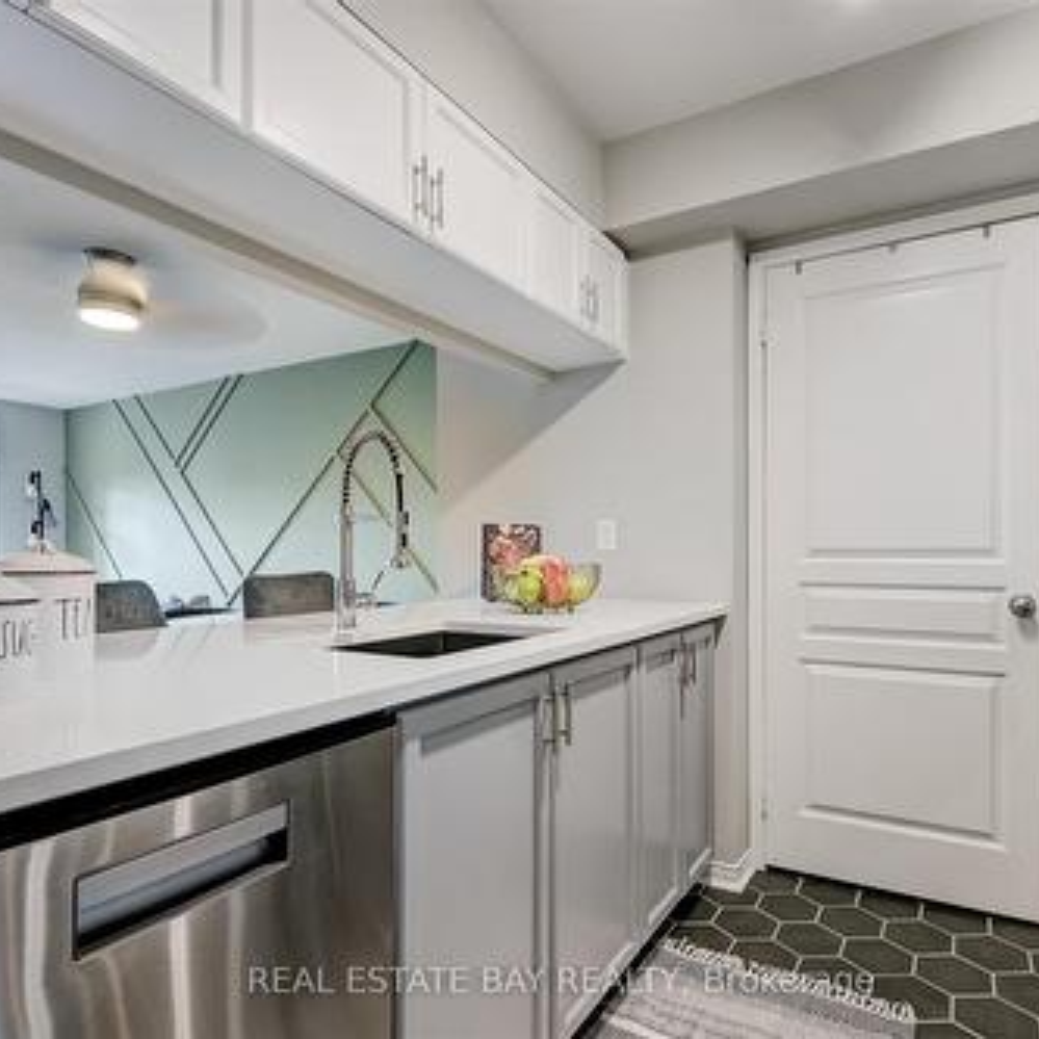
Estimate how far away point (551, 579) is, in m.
2.03
